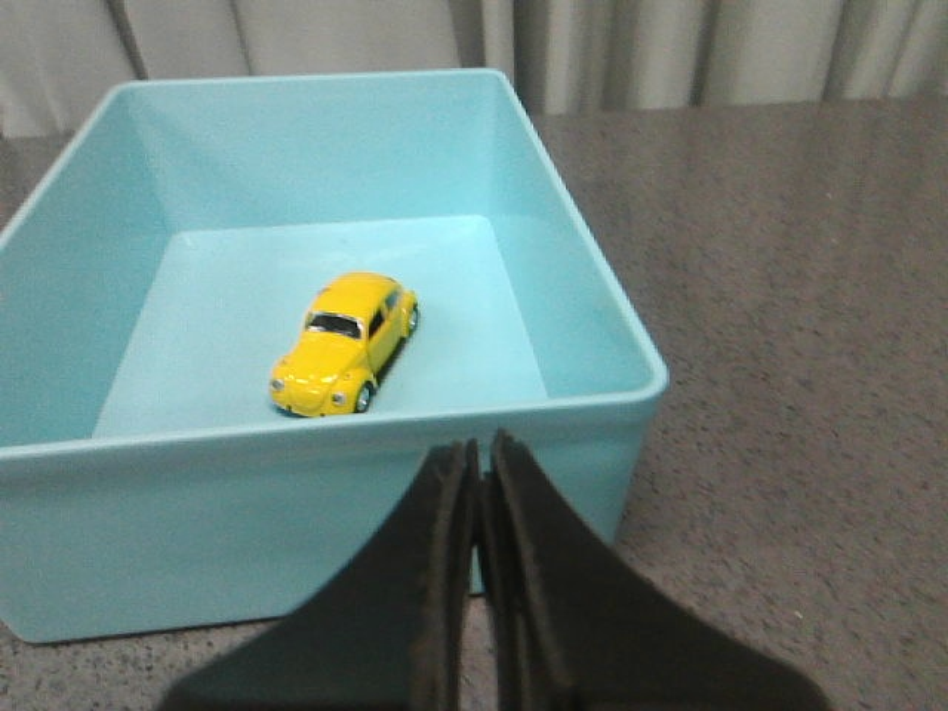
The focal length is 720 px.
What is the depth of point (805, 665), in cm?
25.9
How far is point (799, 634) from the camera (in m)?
0.269
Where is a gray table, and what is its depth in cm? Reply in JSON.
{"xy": [800, 296], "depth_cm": 45.1}
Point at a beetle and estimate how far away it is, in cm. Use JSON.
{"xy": [344, 342], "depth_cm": 35.2}
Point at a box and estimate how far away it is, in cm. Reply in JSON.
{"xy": [593, 319], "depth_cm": 28.9}
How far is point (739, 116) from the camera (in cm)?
69.3
